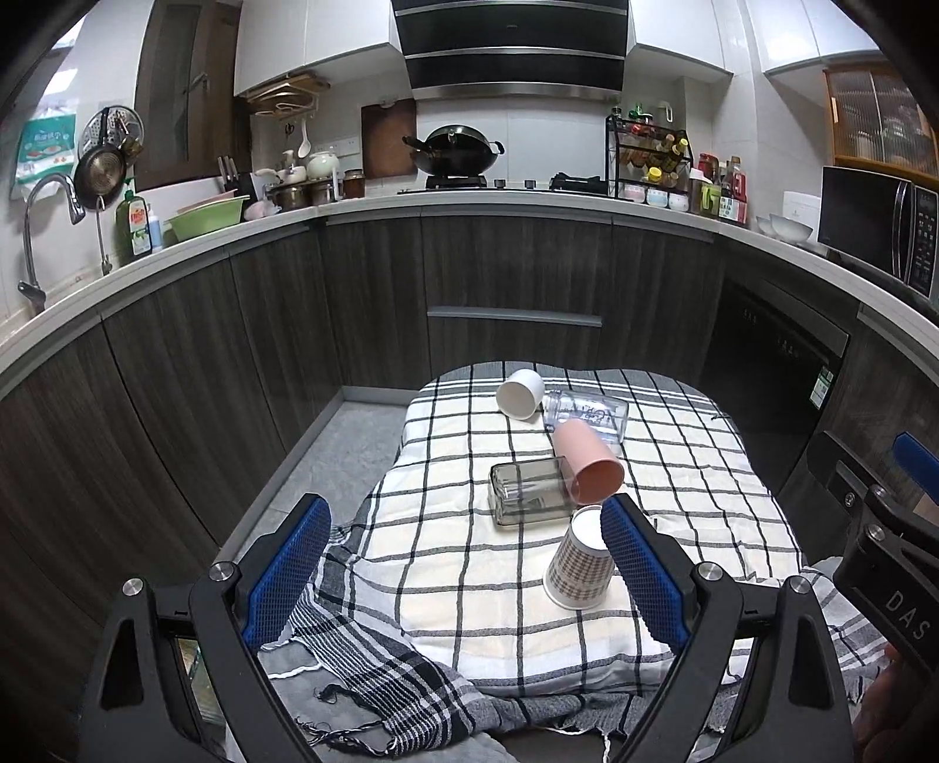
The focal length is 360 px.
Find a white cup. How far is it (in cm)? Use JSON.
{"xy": [520, 395], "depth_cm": 56.1}
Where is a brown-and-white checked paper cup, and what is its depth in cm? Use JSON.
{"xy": [578, 573], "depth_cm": 28.5}
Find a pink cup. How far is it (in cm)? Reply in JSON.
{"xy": [594, 472], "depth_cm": 40.1}
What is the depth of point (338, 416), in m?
1.437
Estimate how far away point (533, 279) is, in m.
1.102
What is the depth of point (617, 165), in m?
1.164
